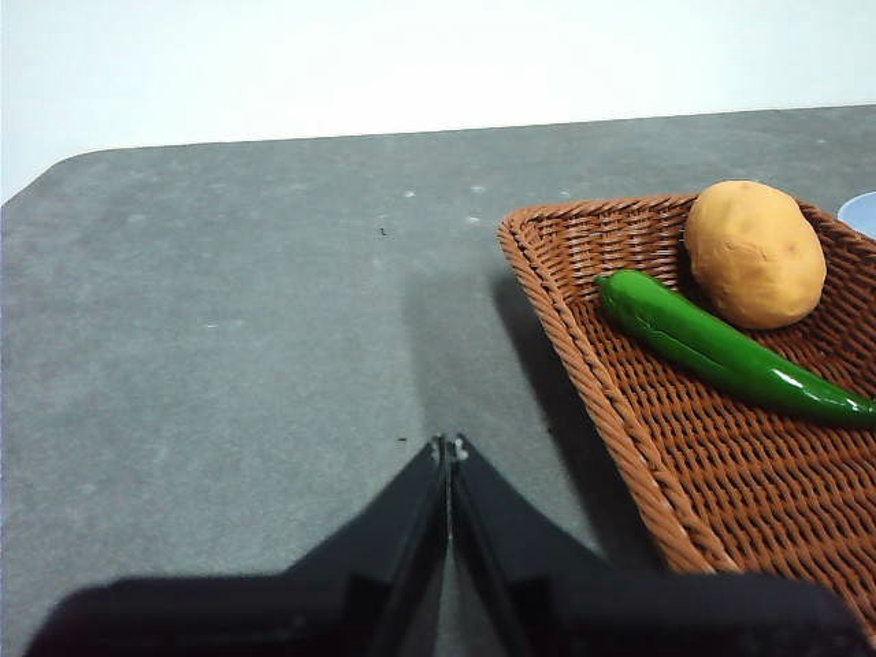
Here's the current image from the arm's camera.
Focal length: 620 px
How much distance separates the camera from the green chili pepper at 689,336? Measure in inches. 12.4 in.
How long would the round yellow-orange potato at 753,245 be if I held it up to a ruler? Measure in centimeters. 9.1 cm.
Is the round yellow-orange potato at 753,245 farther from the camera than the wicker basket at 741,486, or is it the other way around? The round yellow-orange potato.
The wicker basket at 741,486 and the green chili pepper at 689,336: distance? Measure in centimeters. 8.2 cm.
